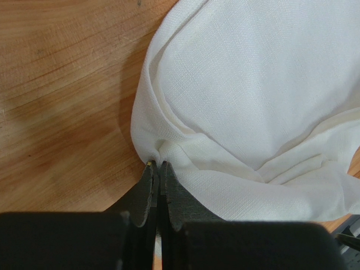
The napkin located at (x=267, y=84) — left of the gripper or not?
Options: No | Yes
No

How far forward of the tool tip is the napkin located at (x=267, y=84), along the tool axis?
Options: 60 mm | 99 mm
60 mm

